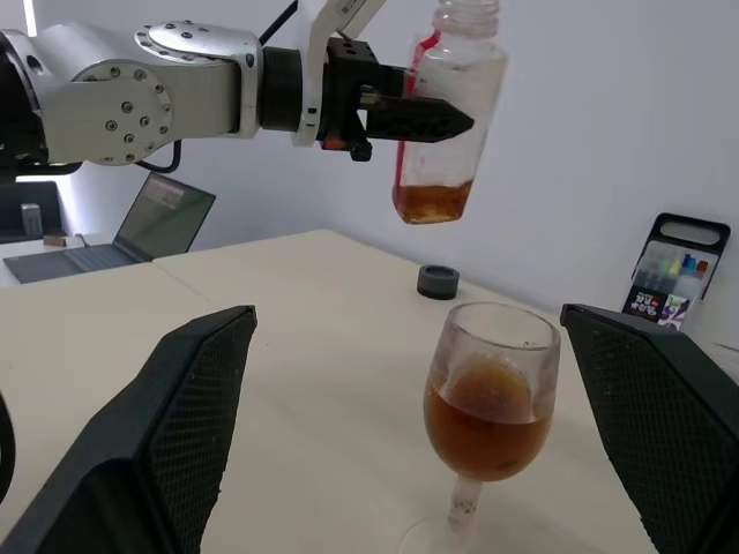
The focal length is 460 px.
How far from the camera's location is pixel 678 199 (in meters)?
0.554

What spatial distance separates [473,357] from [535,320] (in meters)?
0.047

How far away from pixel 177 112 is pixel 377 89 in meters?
0.113

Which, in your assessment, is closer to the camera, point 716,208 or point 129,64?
point 129,64

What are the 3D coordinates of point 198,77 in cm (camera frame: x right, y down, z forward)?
(-8.6, -10.5, 23.4)

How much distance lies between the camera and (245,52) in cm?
24.1

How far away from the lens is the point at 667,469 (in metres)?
0.069

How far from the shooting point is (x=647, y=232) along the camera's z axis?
583mm

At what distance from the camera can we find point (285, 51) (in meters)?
0.257

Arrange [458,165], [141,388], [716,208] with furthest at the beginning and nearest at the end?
[716,208], [458,165], [141,388]

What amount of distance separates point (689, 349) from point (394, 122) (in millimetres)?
230

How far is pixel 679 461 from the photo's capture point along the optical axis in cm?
6.7

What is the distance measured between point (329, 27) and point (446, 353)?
0.596ft

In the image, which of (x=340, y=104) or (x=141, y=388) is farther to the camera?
(x=340, y=104)

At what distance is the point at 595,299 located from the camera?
63.8cm

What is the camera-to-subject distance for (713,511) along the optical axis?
0.061 metres

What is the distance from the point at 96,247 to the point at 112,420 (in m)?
1.064

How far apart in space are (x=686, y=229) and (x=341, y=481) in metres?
0.512

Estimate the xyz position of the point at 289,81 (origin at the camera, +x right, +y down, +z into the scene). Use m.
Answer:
(-0.041, -0.111, 0.254)

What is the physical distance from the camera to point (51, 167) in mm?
224

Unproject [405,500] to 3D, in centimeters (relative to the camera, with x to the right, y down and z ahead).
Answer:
(3.1, 15.8, 32.2)

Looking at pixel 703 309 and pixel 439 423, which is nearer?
pixel 439 423

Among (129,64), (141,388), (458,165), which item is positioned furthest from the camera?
(458,165)
